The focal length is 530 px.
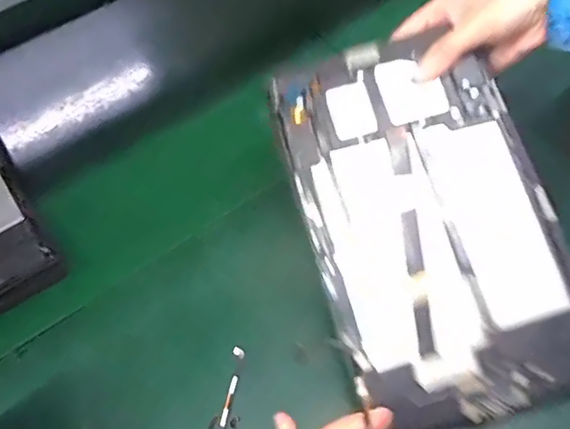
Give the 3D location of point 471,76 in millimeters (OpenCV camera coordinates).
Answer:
(132, -98, 371)

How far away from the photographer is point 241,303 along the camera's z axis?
37.9 cm

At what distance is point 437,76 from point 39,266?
313 millimetres

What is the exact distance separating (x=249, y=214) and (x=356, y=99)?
4.94 inches

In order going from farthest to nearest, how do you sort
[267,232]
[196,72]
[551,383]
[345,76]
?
[196,72] > [267,232] > [345,76] > [551,383]

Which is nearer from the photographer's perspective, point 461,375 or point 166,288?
point 461,375

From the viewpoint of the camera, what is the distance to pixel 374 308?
1.081 feet

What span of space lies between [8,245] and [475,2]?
382 millimetres

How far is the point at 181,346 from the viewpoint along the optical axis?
367 millimetres

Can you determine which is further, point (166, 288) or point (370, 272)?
point (166, 288)

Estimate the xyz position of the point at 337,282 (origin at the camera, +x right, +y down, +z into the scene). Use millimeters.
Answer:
(34, 44, 334)

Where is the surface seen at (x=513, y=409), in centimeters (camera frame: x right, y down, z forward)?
(13.7, 11.7, 30.5)

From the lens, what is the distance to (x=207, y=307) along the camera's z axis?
0.38 m

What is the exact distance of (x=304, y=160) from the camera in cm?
35.6

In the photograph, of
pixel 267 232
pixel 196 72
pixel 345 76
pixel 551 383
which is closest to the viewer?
pixel 551 383

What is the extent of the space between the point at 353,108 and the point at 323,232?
0.09 m

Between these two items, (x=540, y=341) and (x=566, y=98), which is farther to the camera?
(x=566, y=98)

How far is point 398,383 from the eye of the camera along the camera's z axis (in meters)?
0.31

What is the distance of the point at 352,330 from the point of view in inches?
12.76

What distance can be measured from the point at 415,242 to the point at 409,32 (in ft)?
0.54

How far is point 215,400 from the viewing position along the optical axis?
0.35 meters

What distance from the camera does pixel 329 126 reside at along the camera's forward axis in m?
0.36
